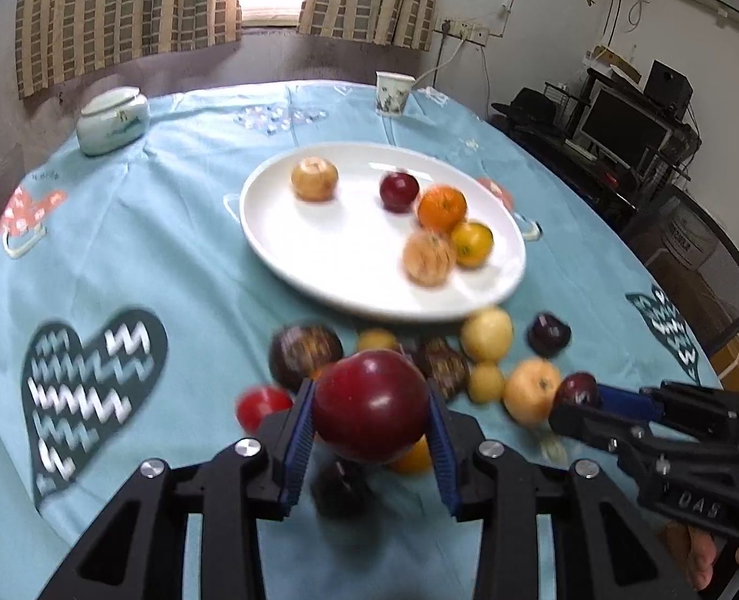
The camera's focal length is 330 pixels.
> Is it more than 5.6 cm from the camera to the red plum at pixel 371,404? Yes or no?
Yes
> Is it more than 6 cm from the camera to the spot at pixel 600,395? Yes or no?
Yes
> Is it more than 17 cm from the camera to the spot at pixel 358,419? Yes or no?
No
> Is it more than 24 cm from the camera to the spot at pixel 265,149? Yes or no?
Yes
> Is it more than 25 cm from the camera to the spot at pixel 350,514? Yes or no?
No
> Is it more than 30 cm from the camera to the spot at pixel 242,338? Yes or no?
No
